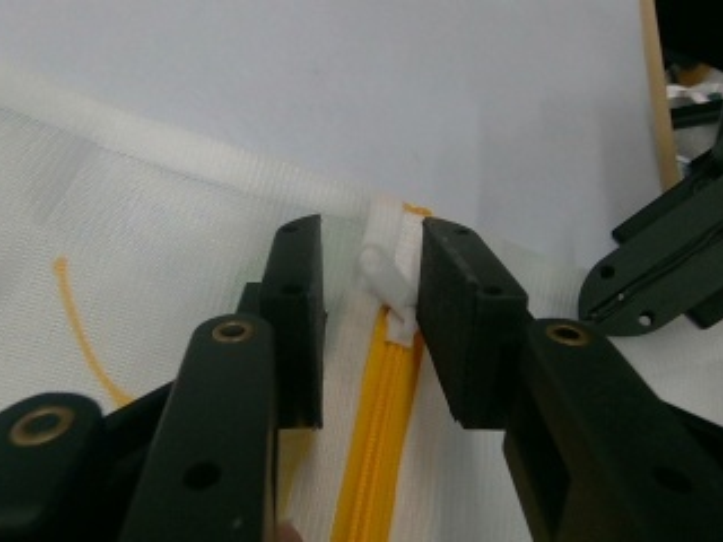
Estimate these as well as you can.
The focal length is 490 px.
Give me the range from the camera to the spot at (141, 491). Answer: 47 mm.
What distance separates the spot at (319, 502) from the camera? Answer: 92 mm.
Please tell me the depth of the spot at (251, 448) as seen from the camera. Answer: 52 mm.
